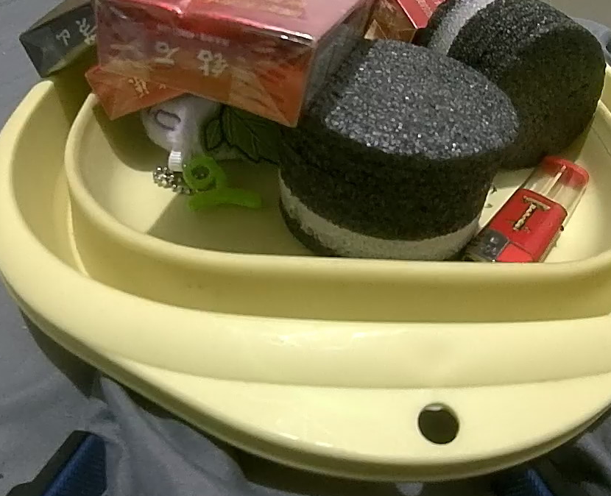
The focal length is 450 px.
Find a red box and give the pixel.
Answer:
(228, 22)

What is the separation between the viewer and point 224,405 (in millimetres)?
71

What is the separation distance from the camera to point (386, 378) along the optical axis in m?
0.071

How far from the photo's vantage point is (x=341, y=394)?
0.236 ft

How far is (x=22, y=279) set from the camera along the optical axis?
8.6 cm

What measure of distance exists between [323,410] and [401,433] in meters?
0.013

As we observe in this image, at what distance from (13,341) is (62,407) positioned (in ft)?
0.103

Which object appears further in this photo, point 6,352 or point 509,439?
point 6,352

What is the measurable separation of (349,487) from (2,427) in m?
0.101

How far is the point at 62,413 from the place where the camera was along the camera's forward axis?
4.21 inches

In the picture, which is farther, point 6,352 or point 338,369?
point 6,352

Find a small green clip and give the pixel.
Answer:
(214, 185)

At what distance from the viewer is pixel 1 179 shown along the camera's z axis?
103 millimetres

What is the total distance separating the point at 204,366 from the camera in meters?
0.075

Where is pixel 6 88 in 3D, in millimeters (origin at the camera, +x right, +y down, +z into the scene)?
(-191, -110, 229)

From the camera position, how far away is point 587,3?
152.0cm

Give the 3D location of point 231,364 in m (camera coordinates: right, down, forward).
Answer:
(-0.013, 0.020, 0.074)

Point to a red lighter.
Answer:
(523,215)

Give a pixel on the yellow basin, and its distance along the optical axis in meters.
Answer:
[273, 354], 0.074 meters

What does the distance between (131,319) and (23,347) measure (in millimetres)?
71
